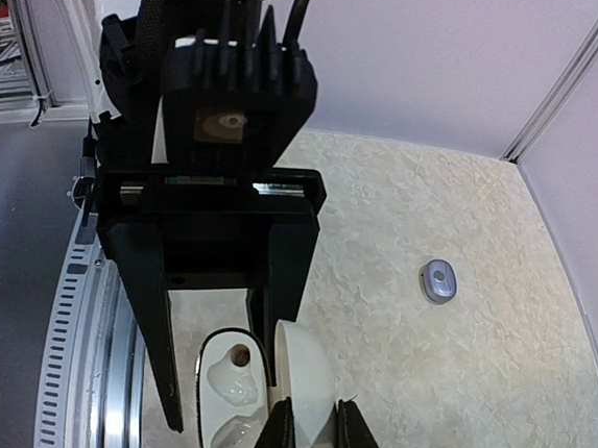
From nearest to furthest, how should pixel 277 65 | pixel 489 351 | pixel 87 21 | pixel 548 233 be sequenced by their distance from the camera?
pixel 277 65 < pixel 87 21 < pixel 489 351 < pixel 548 233

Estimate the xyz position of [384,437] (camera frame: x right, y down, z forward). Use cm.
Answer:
(9.6, 24.1, 34.5)

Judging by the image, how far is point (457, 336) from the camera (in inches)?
17.15

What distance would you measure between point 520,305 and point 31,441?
2.275 ft

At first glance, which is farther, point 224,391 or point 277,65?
point 224,391

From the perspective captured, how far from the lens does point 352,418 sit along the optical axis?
0.255 ft

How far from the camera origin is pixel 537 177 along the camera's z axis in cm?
67.4

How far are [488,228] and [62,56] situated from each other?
81.4 centimetres

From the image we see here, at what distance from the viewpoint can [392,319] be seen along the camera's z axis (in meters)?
0.435

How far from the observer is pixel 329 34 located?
52.3 cm

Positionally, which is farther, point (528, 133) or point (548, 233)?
point (528, 133)

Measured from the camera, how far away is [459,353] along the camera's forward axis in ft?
1.379

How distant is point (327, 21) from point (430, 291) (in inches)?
17.19

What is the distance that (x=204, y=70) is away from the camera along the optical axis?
6.8 cm

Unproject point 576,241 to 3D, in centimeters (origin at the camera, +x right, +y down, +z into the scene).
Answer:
(55.1, 3.1, 55.8)

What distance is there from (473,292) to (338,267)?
21.3cm

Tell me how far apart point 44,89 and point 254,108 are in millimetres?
675

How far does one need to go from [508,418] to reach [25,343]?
62.4 cm

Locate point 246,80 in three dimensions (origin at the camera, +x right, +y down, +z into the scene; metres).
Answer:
(-0.011, -0.030, 0.070)

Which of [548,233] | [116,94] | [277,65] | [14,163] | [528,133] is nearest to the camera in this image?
[277,65]

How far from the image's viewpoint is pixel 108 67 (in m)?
0.209

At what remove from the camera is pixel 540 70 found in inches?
22.12

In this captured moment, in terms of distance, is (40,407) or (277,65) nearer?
(277,65)
